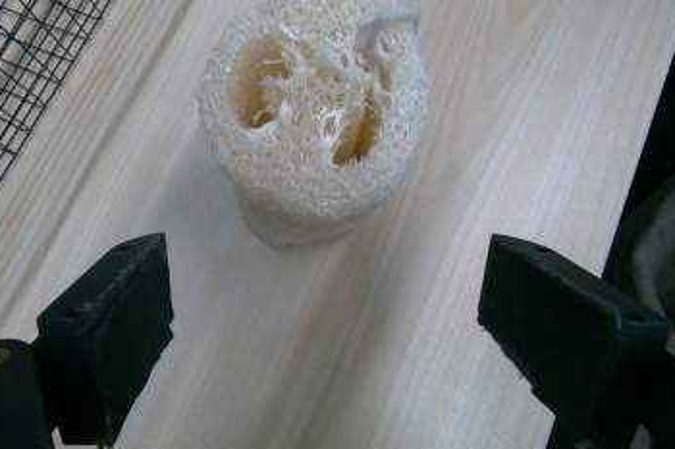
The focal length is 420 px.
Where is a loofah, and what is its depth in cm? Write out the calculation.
Pixel: (315, 110)
Opposite edges: (205, 122), (423, 122)
Size in the image = 423 - 205 = 218 px
Actual size ~ 5.6 cm
Distance = focal length * actual size / size in the image = 420 * 5.6 / 218 = 10.8 cm
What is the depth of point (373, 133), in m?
0.104
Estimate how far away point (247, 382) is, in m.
0.168
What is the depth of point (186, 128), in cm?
19.2
